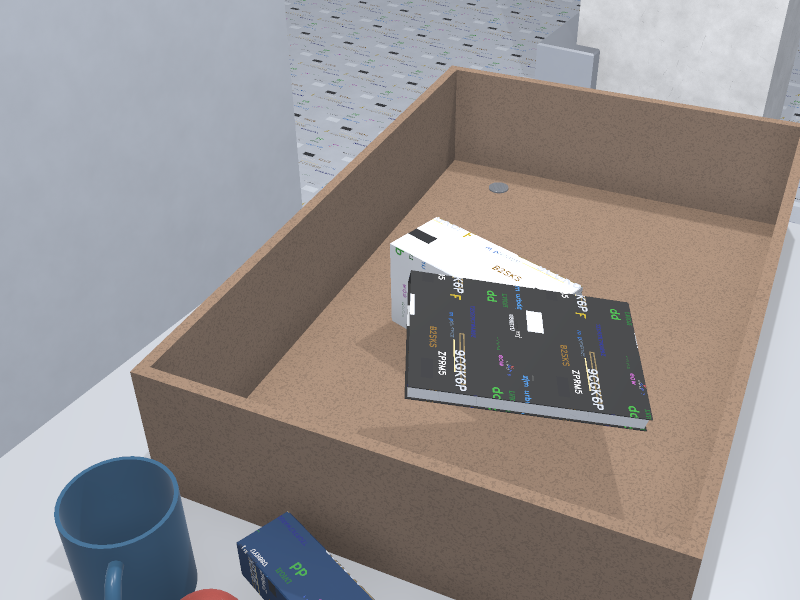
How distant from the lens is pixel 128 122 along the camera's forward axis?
1.10 m

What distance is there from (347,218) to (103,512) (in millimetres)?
379

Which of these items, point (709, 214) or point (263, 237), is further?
point (263, 237)

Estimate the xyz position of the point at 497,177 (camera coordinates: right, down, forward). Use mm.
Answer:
(116, -146, 1133)

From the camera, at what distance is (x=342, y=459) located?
0.63 meters

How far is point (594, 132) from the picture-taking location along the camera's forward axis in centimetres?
107.0

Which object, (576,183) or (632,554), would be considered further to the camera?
(576,183)

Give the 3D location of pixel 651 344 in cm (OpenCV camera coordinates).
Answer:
(23.2, 4.1, 87.6)

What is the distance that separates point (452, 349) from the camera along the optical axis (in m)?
0.70

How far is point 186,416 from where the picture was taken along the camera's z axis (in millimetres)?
676

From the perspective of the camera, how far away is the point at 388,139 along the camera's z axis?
0.97 m

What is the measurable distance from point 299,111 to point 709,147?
198.4cm

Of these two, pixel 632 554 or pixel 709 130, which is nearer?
pixel 632 554

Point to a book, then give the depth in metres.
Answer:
[523, 352], 0.714 metres

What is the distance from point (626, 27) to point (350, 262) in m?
1.43

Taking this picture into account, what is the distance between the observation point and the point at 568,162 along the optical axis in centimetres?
110.5

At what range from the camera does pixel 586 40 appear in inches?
86.90

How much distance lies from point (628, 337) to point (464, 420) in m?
0.15
